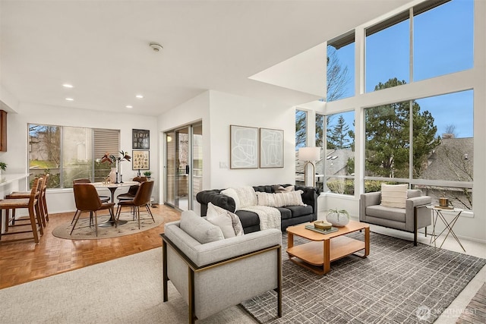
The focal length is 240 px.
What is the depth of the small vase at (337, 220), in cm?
306.4
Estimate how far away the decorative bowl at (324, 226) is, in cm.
290.6
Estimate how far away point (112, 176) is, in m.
4.570
